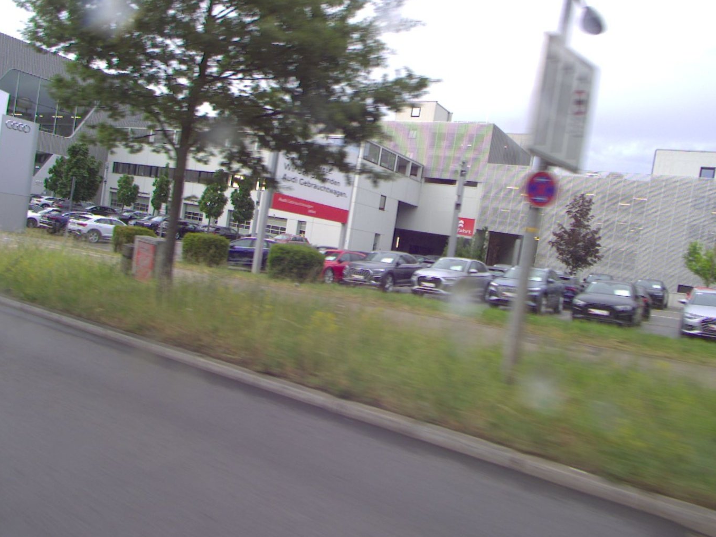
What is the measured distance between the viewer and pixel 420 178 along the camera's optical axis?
65.3m

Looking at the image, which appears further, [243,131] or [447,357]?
[243,131]

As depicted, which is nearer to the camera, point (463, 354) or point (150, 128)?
point (463, 354)

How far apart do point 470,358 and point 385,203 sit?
173 ft

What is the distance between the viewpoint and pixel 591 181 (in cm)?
5476

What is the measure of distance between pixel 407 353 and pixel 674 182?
5425 centimetres

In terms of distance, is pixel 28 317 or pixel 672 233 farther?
pixel 672 233

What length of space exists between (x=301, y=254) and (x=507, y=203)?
4776cm

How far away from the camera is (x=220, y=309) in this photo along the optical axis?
8.48 metres

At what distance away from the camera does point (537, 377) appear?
553cm

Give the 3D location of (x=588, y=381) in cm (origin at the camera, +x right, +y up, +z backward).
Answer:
(272, -128, -607)

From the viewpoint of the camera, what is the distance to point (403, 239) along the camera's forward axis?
79191mm

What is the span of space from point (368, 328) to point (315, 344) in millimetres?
1002

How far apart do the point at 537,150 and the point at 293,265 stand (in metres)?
11.6

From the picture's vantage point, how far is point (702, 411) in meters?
4.66

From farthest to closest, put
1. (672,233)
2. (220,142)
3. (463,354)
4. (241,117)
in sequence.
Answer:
(672,233) → (220,142) → (241,117) → (463,354)

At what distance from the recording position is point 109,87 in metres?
7.86

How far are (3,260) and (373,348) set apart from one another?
31.1ft

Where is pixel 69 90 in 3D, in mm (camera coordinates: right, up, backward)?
(-5244, 3133, -9636)

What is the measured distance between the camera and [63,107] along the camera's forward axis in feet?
28.5

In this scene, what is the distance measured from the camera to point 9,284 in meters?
9.79

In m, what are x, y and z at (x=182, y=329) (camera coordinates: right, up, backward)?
(-2.50, -0.84, -7.55)

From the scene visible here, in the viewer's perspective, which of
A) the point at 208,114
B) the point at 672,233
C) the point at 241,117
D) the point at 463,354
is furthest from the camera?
the point at 672,233
